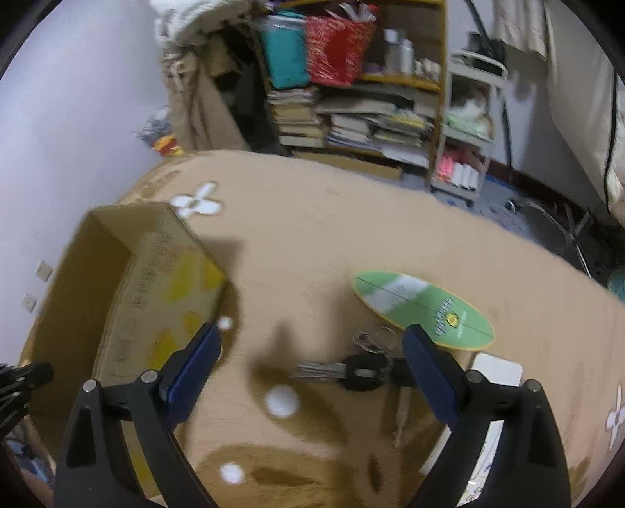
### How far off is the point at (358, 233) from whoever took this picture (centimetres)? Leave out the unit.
24.9

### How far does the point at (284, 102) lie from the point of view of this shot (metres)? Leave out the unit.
0.810

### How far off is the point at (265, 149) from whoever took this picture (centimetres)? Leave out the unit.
111.0

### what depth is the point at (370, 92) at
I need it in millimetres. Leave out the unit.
744

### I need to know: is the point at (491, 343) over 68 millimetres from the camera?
yes

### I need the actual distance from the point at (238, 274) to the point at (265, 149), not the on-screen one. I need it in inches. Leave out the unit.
41.5

